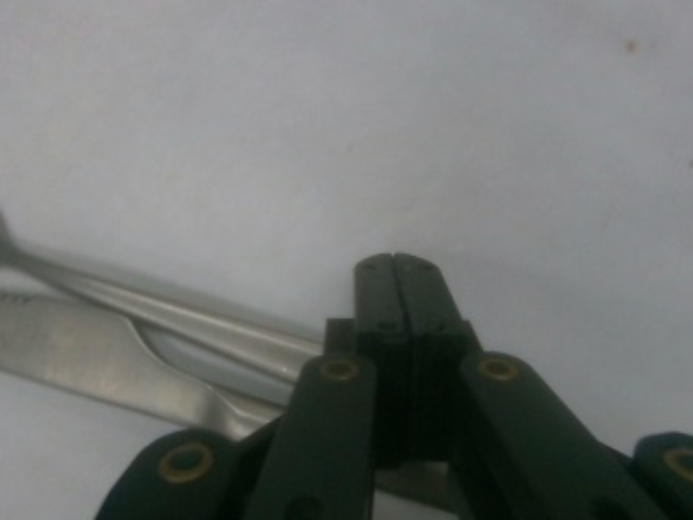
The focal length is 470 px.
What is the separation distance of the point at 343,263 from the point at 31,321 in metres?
0.080

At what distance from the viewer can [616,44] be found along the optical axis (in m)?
0.113

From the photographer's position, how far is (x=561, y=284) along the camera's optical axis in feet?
0.358

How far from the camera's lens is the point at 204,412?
0.094m

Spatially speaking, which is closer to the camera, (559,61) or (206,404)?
(206,404)

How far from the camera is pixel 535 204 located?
111 millimetres

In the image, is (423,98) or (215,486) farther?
(423,98)

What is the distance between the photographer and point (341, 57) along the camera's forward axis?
0.390ft

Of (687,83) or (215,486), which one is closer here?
(215,486)

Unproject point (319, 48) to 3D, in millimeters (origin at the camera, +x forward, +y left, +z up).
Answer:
(120, 7, 54)

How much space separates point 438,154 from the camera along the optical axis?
114 mm

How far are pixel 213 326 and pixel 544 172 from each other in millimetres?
86

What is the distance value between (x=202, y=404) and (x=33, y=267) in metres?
0.063

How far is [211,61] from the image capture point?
12.2cm

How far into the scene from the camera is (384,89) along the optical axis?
0.117 meters

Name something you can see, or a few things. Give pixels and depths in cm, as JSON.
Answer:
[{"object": "fork", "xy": [22, 261], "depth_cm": 12.0}]

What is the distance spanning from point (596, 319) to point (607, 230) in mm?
21

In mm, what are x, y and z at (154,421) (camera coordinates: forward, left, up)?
(99, 40, -34)
